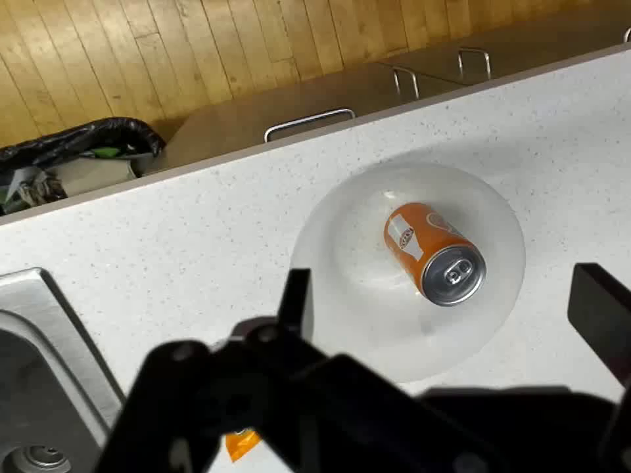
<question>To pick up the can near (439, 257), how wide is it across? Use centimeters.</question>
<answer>5.1 cm.</answer>
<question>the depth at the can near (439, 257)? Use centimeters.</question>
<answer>36.3 cm.</answer>
